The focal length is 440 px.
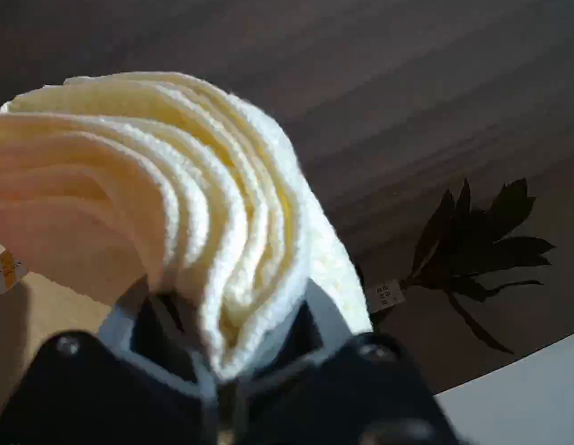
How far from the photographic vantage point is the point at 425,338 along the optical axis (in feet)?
4.723

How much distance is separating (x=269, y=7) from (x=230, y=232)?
903 mm

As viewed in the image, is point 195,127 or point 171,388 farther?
point 195,127

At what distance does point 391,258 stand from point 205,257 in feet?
4.879

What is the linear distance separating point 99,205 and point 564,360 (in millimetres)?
1083

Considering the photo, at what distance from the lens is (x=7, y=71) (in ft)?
2.744

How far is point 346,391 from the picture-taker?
77 millimetres

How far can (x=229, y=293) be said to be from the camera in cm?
9.9

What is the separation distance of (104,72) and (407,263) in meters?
1.099

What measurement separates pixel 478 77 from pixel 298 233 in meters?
1.280

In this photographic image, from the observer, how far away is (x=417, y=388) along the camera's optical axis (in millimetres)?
80

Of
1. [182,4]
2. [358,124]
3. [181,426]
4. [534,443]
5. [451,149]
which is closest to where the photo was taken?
[181,426]

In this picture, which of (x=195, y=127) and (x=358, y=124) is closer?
(x=195, y=127)

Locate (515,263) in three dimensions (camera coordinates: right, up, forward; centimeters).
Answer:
(67.7, -13.1, 133.0)

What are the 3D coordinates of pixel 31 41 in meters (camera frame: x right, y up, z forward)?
(-0.536, 0.366, 0.798)

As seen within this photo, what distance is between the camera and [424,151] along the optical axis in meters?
1.371

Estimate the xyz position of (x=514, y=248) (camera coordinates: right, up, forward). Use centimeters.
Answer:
(66.6, -8.6, 131.5)

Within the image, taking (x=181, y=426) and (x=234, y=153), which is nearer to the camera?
(x=181, y=426)

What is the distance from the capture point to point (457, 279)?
4.656 ft

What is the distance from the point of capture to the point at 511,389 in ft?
3.091

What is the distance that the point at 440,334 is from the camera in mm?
1432

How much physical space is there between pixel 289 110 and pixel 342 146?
0.734ft

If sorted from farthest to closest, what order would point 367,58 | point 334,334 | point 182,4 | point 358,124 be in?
point 358,124, point 367,58, point 182,4, point 334,334
